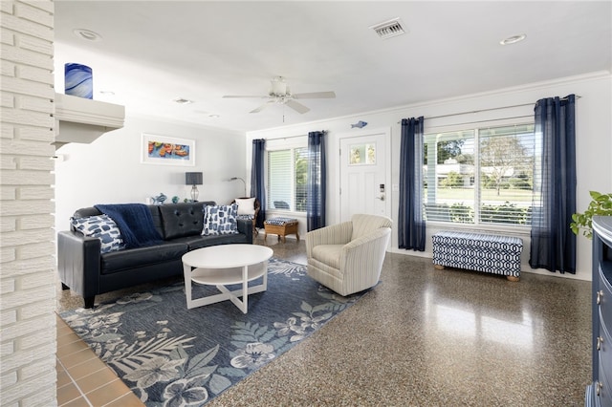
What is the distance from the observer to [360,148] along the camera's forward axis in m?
5.61

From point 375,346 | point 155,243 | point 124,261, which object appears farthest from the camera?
point 155,243

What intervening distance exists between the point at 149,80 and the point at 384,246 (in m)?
3.59

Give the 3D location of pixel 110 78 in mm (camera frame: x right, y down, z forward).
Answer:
(-2449, -1563, 3715)

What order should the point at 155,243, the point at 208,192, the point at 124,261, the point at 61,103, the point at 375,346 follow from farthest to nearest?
the point at 208,192 > the point at 155,243 > the point at 124,261 > the point at 375,346 > the point at 61,103

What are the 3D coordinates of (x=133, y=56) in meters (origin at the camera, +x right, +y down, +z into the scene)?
(-1.81, -1.54, 3.11)

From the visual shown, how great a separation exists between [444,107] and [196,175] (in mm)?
4675

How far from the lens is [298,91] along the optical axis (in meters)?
4.21

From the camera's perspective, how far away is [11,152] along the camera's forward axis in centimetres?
97

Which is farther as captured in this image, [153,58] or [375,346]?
[153,58]

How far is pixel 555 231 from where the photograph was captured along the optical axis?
3.81 m

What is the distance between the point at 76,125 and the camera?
134 centimetres

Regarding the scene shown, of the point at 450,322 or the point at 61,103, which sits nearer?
the point at 61,103

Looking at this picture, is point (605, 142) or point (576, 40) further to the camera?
point (605, 142)

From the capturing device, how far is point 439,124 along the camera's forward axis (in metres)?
4.74

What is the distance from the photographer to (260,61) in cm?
321

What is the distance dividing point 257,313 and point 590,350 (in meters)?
2.58

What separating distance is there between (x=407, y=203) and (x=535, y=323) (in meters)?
2.56

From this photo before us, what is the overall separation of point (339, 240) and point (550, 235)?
2.71 meters

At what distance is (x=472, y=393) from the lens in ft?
5.68

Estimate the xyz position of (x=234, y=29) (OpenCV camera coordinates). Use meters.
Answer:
(-0.62, -1.51, 2.57)

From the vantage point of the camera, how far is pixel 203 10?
2.31m

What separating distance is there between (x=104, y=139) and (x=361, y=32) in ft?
15.3
